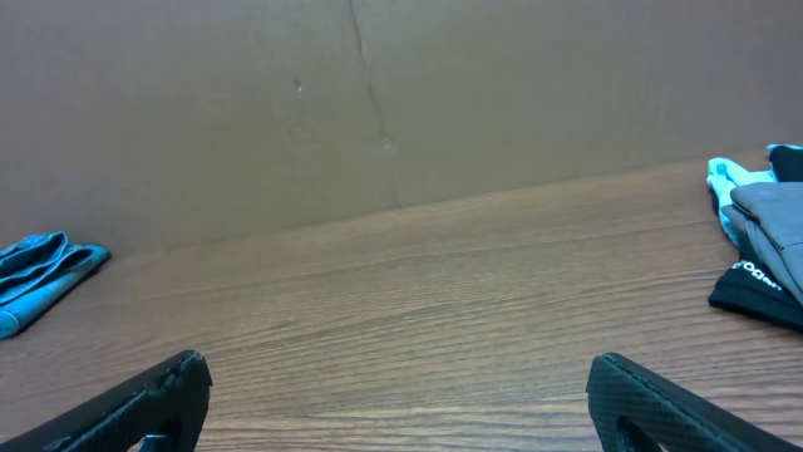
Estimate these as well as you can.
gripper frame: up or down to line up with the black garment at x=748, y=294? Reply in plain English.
The gripper should go down.
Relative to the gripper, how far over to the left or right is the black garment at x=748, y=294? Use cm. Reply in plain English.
25.9 centimeters right or so.
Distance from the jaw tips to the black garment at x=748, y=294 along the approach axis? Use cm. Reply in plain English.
Still 18.1 centimeters.
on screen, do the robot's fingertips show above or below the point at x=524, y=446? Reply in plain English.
In the photo, the robot's fingertips are above the point at x=524, y=446.
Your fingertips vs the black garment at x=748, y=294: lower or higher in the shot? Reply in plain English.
In the shot, the fingertips appear lower than the black garment at x=748, y=294.
